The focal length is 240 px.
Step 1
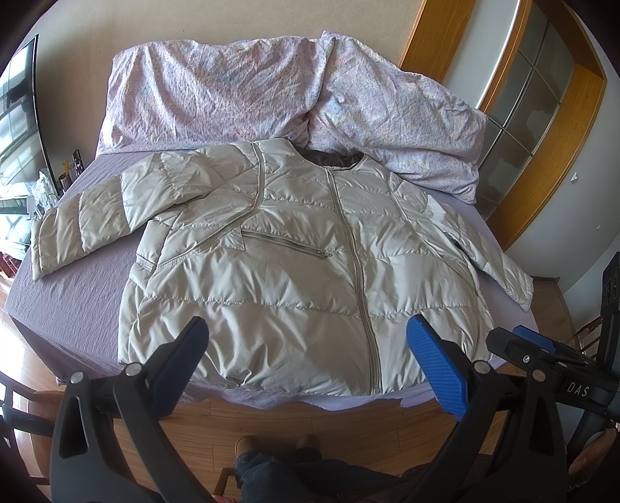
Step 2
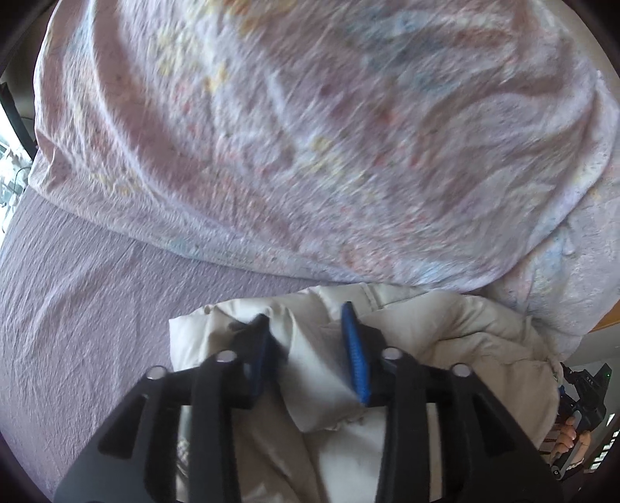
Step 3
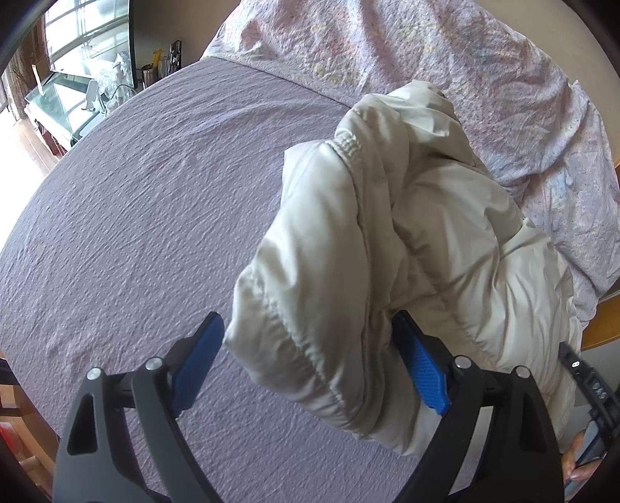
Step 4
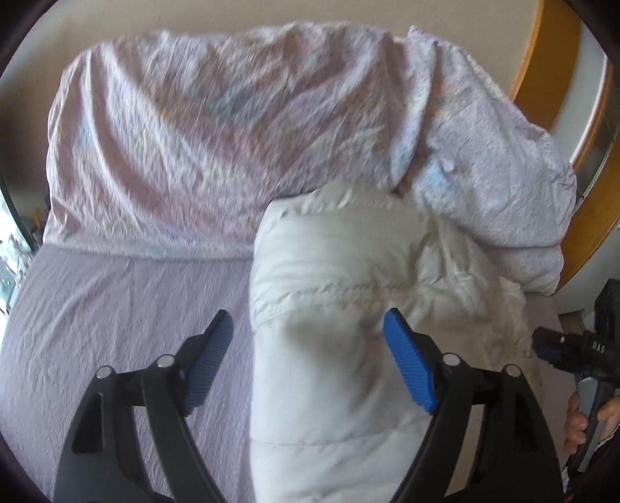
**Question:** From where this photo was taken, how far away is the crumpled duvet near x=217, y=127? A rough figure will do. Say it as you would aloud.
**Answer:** Twenty centimetres.

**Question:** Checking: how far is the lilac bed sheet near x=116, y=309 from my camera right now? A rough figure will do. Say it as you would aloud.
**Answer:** Twenty centimetres.

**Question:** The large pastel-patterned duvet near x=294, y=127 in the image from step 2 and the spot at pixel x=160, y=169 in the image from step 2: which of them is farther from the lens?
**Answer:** The spot at pixel x=160, y=169 in the image from step 2.

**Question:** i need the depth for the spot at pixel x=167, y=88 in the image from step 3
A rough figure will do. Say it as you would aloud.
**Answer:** Twenty-three centimetres.

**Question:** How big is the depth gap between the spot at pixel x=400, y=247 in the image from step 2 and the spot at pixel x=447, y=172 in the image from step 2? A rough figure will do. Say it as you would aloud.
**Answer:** Four centimetres.

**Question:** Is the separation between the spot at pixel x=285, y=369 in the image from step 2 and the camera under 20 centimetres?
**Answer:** Yep.

